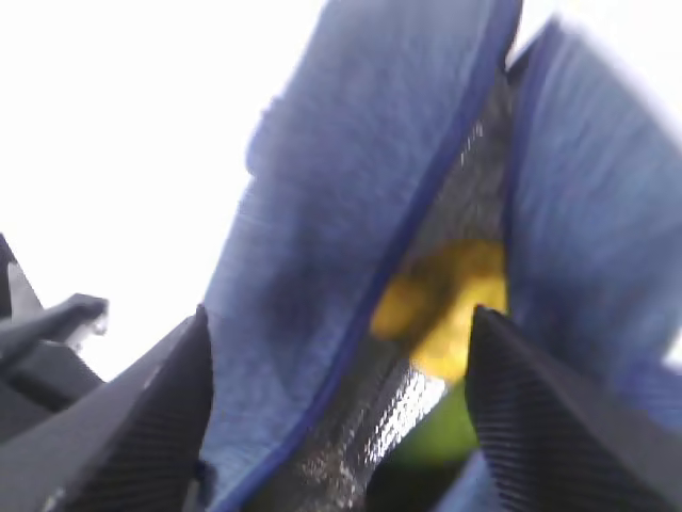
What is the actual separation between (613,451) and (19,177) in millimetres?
620

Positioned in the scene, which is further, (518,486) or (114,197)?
(114,197)

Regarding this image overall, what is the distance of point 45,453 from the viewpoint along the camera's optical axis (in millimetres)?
68

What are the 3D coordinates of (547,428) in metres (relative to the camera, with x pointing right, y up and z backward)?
(0.031, -0.029, -0.081)

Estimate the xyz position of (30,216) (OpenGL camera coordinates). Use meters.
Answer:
(-0.319, 0.021, -0.536)

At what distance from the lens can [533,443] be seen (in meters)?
0.086

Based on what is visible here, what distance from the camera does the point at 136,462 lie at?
3.16 inches

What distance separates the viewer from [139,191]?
45.0 centimetres

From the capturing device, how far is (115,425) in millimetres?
75

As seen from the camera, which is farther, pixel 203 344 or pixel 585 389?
pixel 203 344

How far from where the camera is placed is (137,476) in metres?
0.081

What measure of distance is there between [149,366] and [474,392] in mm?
68

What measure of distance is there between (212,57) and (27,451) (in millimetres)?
390

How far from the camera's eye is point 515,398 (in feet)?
0.307

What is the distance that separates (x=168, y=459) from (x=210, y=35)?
385 millimetres

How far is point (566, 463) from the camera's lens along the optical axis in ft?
0.244
